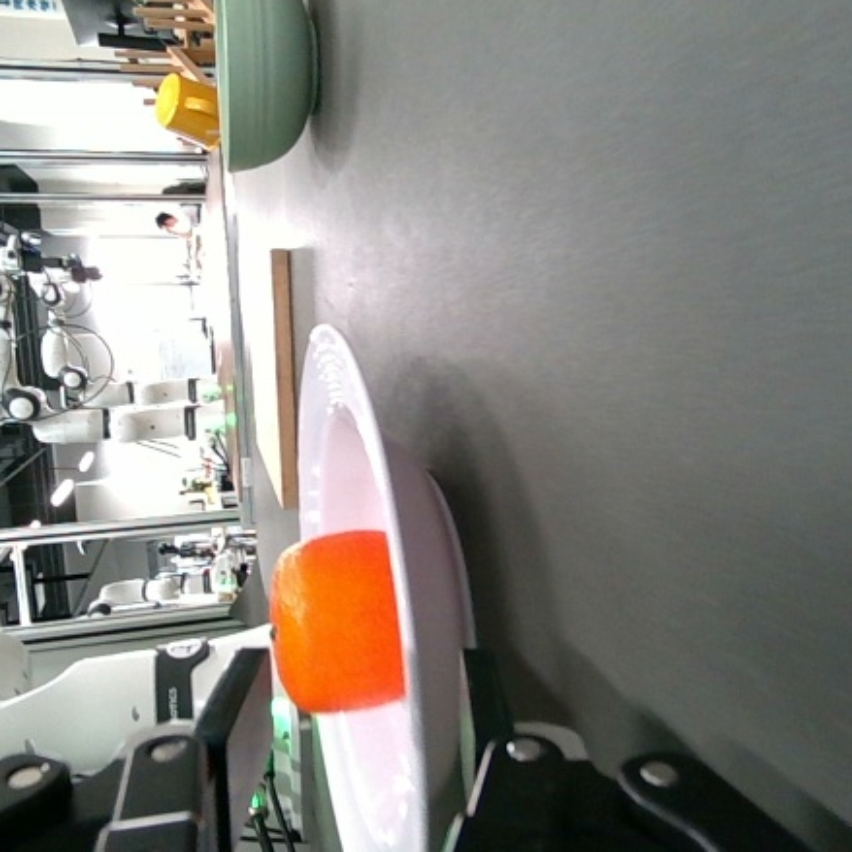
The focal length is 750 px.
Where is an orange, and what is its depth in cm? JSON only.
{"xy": [332, 602], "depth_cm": 20.9}
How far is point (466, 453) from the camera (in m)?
0.24
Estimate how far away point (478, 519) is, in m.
0.23
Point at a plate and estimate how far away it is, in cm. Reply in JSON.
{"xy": [393, 753], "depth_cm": 28.6}
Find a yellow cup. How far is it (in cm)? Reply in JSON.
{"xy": [185, 101], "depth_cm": 88.7}
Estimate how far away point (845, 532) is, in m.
0.10
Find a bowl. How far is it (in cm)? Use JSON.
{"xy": [266, 43], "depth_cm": 42.1}
